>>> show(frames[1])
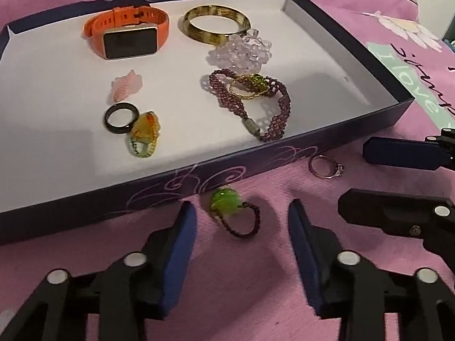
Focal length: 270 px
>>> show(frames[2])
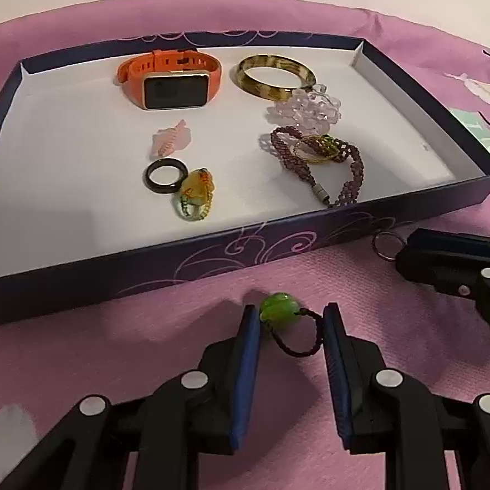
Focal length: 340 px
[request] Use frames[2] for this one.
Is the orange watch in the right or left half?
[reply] left
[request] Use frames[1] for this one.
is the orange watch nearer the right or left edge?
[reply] left
